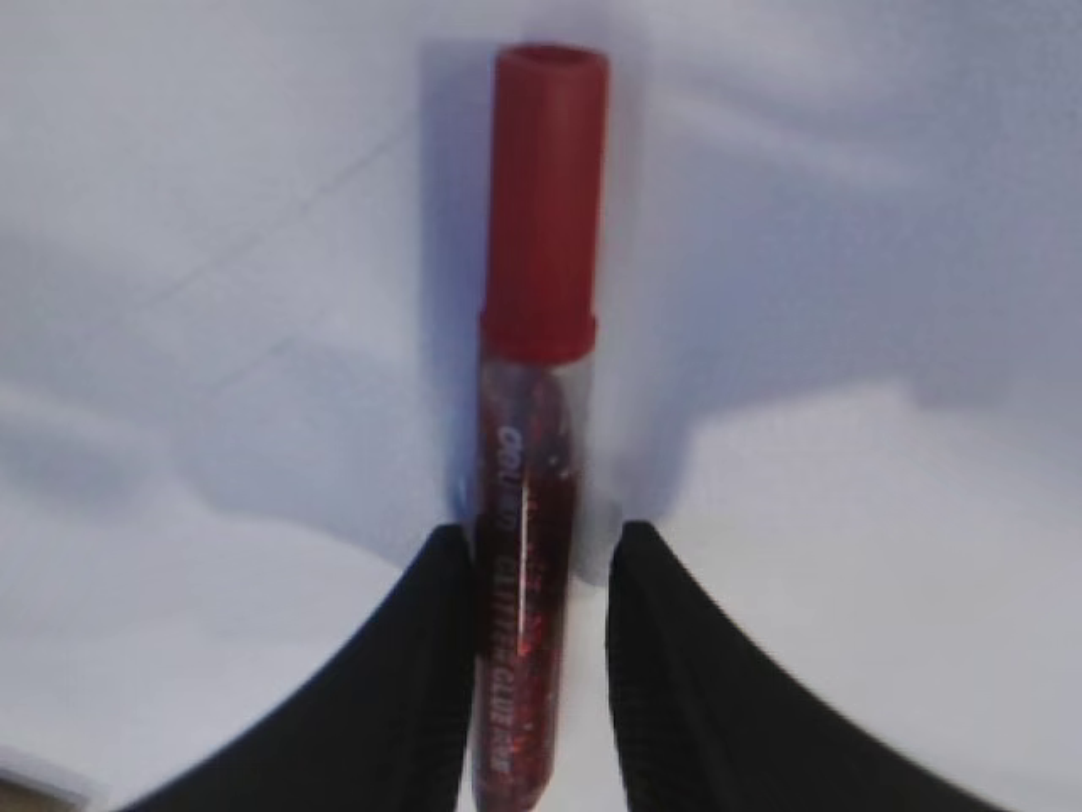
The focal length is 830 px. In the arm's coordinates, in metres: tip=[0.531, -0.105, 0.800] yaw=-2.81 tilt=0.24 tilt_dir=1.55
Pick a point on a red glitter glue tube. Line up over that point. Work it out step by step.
Red glitter glue tube: at (533, 425)
Where the gripper would land: (536, 548)
Offset right in the image ≈ 0.000 m
Offset up in the image ≈ 0.028 m
Image right, in the arm's axes = (cos(yaw), sin(yaw)) = (cos(-2.81), sin(-2.81)) = (-0.946, -0.326)
Image up, in the arm's axes = (-sin(yaw), cos(yaw)) = (0.326, -0.946)
Move = offset right × image right + offset up × image up = 0.000 × (-0.946, -0.326) + 0.028 × (0.326, -0.946) = (0.009, -0.026) m
Target = tip + move = (0.531, -0.105) + (0.009, -0.026) = (0.540, -0.131) m
Distance to move = √(0.009² + (-0.026)²) = 0.028 m
Lined up before moving (within 0.02 m)? 0.028 ≥ 0.02, so no
